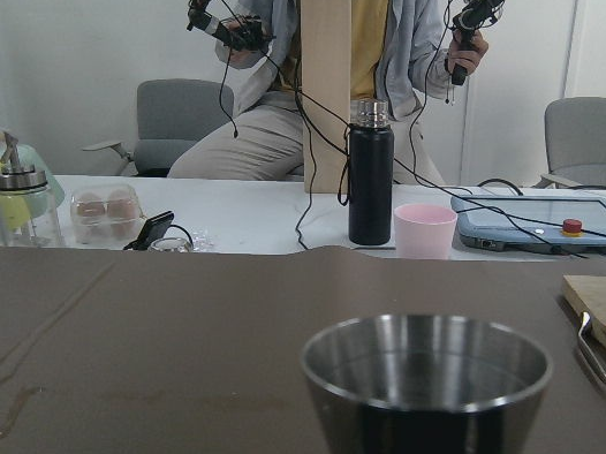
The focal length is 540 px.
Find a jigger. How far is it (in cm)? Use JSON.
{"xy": [446, 448], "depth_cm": 16.9}
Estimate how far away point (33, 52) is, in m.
2.192
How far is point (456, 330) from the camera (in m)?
0.229
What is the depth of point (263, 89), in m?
1.509
